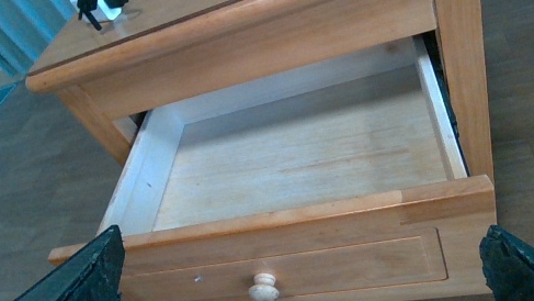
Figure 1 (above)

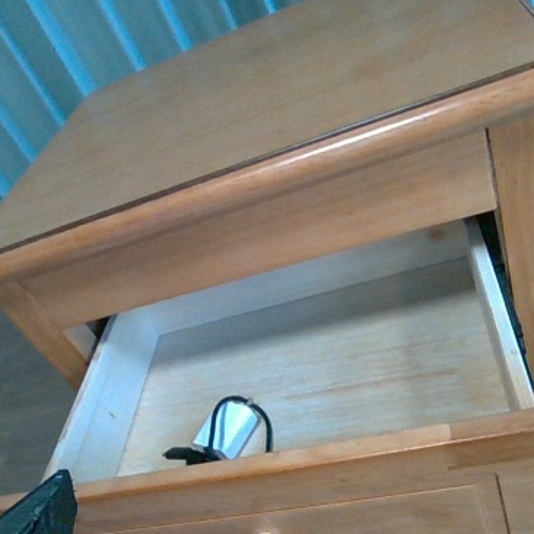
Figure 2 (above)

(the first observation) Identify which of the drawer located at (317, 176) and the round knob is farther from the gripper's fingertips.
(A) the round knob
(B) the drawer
(B) the drawer
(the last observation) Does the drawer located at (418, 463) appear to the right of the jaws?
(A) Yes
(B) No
(A) Yes
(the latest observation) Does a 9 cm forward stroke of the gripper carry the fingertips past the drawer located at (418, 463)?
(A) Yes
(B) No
(B) No
